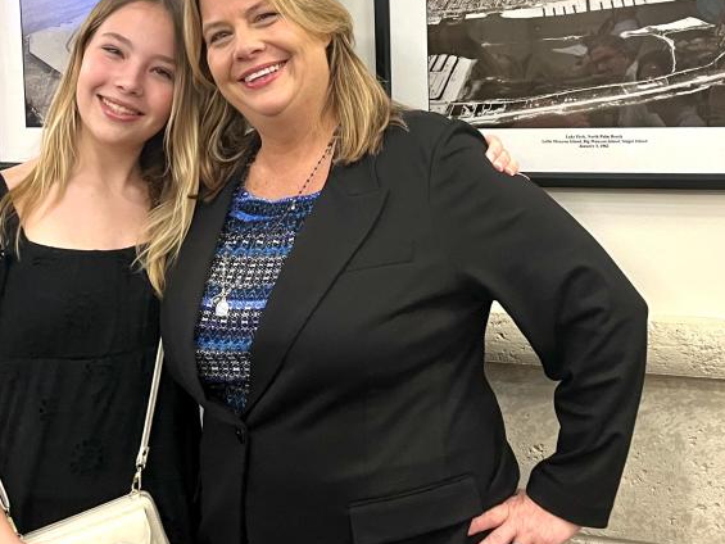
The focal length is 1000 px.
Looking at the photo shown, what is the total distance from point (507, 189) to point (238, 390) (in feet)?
1.62

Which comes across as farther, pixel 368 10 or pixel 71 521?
pixel 368 10

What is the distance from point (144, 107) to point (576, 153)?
0.75 meters

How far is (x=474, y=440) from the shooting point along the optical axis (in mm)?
1447

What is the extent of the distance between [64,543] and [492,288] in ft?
2.39

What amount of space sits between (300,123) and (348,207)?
17 centimetres

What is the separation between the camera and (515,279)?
4.51 feet

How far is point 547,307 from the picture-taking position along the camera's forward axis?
1379 mm

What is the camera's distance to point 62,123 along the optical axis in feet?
5.21

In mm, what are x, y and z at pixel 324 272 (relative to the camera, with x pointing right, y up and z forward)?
(-54, -1, 1397)

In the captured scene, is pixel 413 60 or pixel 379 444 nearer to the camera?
pixel 379 444

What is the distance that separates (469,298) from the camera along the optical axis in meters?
1.42

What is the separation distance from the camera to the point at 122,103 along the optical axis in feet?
5.05

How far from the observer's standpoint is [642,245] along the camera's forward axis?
1.79 meters

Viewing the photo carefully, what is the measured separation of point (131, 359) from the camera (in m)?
1.57

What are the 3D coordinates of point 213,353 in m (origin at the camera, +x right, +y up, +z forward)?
(-0.22, -0.12, 1.48)

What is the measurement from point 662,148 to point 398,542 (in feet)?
2.65

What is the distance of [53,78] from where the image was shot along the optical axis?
6.67ft

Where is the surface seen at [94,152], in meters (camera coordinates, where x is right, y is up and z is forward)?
(-0.44, 0.20, 1.61)

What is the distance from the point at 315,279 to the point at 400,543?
1.28ft
